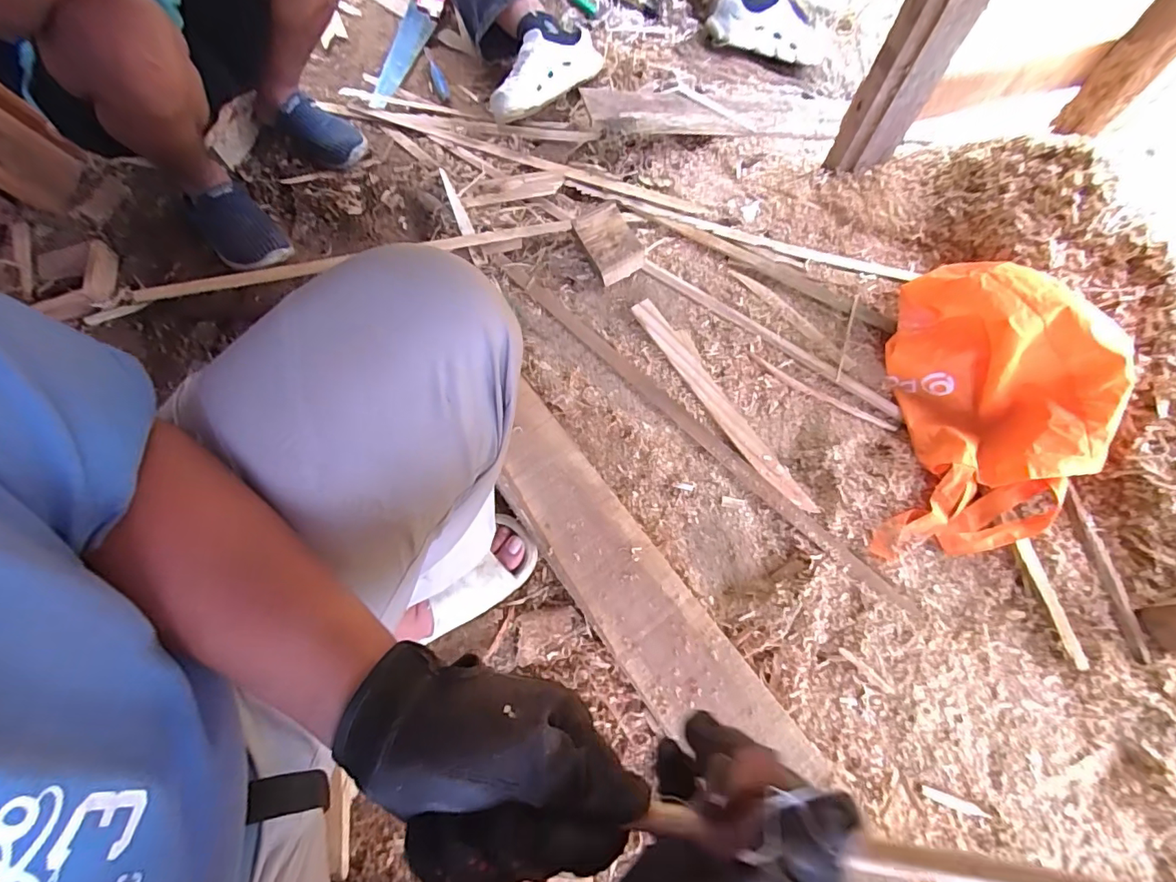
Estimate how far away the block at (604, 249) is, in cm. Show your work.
Endpoints: (591, 209), (629, 276)
True span ≈ 13.2 cm
Span in pixels = √((629 - 591)² + (276 - 209)²) = 77 px
Focal length ≈ 510 px
Distance from the camera = focal length · true span / span in pixels = 510 · 13.2 / 77 = 87.4 cm
